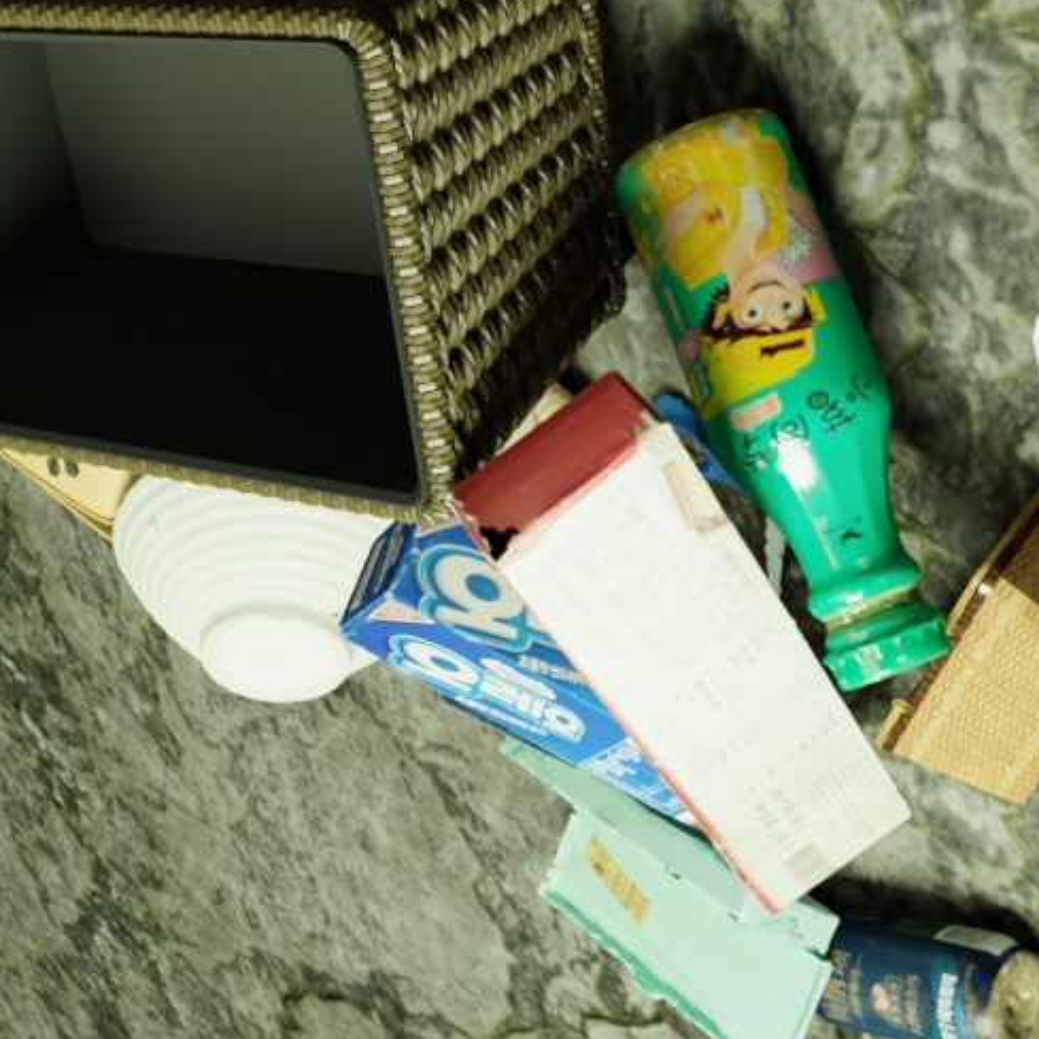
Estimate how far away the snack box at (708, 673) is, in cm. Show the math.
Edge pixels: (526, 428), (840, 870)
Real span ≈ 20.0 cm
Apparent span = √((840 - 526)² + (870 - 428)²) = 542 px
Focal length ≈ 1950 px
Depth = focal length · real span / apparent span = 1950 · 20.0 / 542 = 72.0 cm
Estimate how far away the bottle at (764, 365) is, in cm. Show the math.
Edge pixels: (687, 123), (906, 672)
Real span ≈ 21.6 cm
Apparent span = √((906 - 687)² + (672 - 123)²) = 591 px
Depth = focal length · real span / apparent span = 1950 · 21.6 / 591 = 71.3 cm
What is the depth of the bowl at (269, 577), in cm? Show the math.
Edge pixels: (112, 540), (357, 583)
Real span ≈ 12.5 cm
Apparent span = √((357 - 112)² + (583 - 540)²) = 249 px
Depth = focal length · real span / apparent span = 1950 · 12.5 / 249 = 97.9 cm
